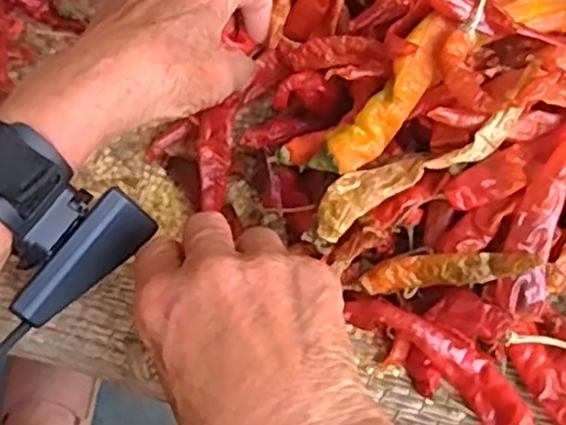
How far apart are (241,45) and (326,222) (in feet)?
0.428

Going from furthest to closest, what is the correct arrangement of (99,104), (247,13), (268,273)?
1. (247,13)
2. (99,104)
3. (268,273)

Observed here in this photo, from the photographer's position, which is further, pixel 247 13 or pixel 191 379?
pixel 247 13

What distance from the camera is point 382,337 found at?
0.354 meters

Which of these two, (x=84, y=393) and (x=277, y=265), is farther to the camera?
(x=84, y=393)

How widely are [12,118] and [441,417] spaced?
231mm

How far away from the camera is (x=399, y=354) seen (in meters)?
0.344

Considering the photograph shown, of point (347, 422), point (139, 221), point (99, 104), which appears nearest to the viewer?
point (347, 422)

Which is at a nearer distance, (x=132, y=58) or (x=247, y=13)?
(x=132, y=58)

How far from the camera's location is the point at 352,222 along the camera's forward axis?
0.327 m

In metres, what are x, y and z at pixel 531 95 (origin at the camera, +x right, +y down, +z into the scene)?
(0.108, -0.051, 0.304)

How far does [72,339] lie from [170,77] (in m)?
0.138

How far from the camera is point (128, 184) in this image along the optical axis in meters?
0.411

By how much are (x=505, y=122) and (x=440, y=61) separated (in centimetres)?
4.3

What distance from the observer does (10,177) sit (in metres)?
0.273

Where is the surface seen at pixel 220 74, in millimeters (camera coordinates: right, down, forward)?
(-30, -66, 346)

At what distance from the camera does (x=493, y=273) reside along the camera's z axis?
0.312 metres

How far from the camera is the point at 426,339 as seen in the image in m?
0.330

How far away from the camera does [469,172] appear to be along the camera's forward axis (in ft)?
1.055

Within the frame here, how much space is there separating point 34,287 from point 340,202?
13.9 cm

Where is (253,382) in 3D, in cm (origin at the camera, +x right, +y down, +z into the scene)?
(-1.0, 5.7, 23.9)

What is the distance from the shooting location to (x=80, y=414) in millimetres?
725

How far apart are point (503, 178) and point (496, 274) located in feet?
0.143
